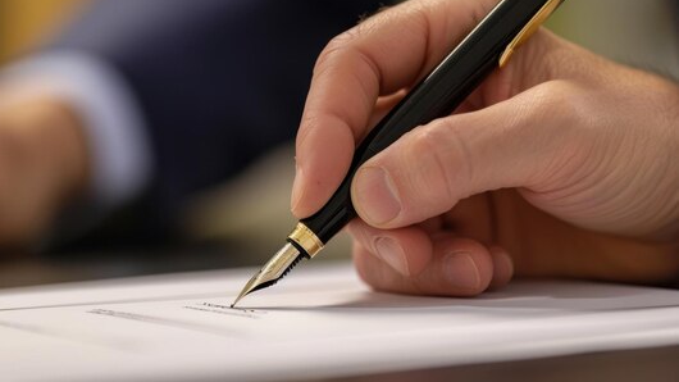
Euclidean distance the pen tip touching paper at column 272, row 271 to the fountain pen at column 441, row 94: 66 mm
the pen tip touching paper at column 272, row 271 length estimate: 23 mm
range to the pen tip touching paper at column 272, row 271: 482 mm
